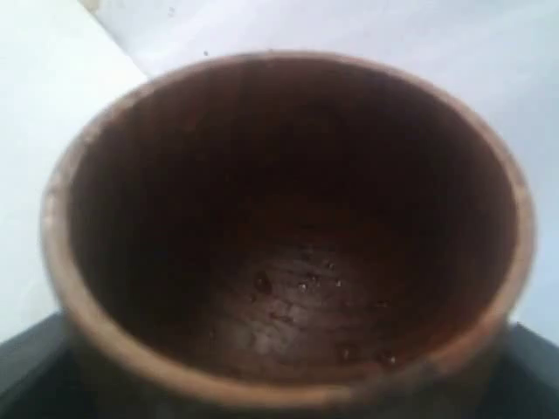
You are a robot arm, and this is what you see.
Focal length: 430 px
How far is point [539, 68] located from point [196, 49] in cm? 38.6 centimetres
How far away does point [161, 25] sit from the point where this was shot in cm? 56.9 centimetres
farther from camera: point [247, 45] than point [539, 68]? Yes
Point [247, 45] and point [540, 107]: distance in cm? 32.1 centimetres
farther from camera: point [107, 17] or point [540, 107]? Point [107, 17]
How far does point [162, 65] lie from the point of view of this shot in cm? 59.4 centimetres
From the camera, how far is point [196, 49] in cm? 55.7 centimetres
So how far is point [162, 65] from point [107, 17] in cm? 10.4 centimetres
